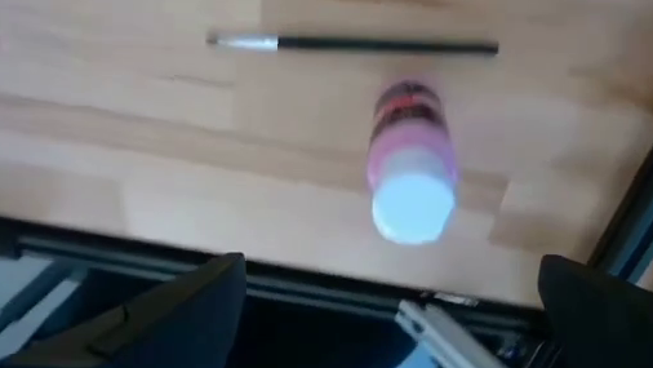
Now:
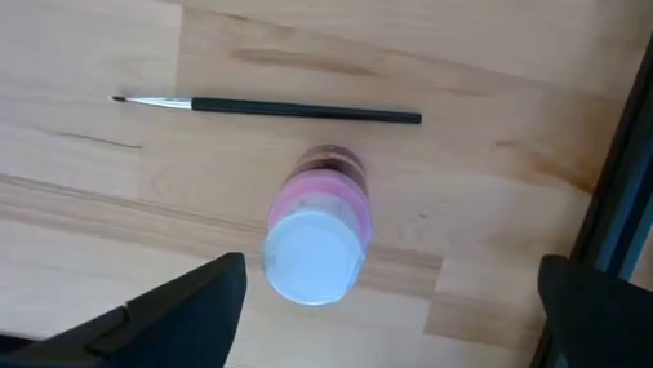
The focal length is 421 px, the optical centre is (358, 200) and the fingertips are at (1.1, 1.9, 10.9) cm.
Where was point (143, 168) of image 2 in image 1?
[235, 103]
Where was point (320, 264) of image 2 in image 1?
[419, 214]
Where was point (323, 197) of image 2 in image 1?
[419, 154]
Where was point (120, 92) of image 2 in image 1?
[211, 34]
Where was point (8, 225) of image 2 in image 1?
[128, 154]
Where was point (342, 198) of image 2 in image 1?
[434, 151]
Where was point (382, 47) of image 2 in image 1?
out of view
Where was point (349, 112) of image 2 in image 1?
[427, 46]
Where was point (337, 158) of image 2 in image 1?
[420, 101]
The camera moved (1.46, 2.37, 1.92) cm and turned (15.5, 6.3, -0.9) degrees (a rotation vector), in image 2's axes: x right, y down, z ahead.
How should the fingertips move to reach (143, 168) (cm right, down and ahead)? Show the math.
Match in image 1: (235, 103)
Lens distortion: small
Corrected for the turn = (235, 103) rotated by (-15.5, -6.3, 0.9) degrees = (187, 215)
Shift in y = 215 - 168 = 47 px
Pixels from centre = 215 - 200 = 15 px
Depth = (focal length * move down - pixels from centre * move ahead) / shift = (421 * 2.37 - 15 * 1.92) / 47 = (997.77 - 28.8) / 47 = 968.97 / 47 = 20.6 cm
Right of the camera = (x - centre x) * depth / focal length = (143 - 358) * 20.6 / 421 = -10.5 cm
Down from the camera = (y - centre y) * depth / focal length = (168 - 200) * 20.6 / 421 = -1.6 cm
From the fingertips = (right, down, depth) - fingertips = (-10.5, -1.6, 20.6) - (1.1, 1.9, 10.9) = (-11.6, -3.5, 9.7) cm
Is that point where the fingertips would close? no
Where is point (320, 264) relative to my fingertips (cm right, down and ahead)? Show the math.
Match in image 1: (419, 214)
Lens distortion: small
Corrected for the turn = (419, 214) rotated by (-15.5, -6.3, 0.9) degrees = (373, 332)
Shift in y = 332 - 264 = 68 px
Pixels from centre = 332 - 200 = 132 px
Depth = (focal length * move down - pixels from centre * move ahead) / shift = (421 * 2.37 - 132 * 1.92) / 68 = (997.77 - 253.44) / 68 = 744.33 / 68 = 10.9 cm
Right of the camera = (x - centre x) * depth / focal length = (320 - 358) * 10.9 / 421 = -1.0 cm
Down from the camera = (y - centre y) * depth / focal length = (264 - 200) * 10.9 / 421 = 1.7 cm
From the fingertips = (right, down, depth) - fingertips = (-1.0, 1.7, 10.9) - (1.1, 1.9, 10.9) = (-2.1, -0.2, 0.0) cm
Is that point where the fingertips would close? maybe
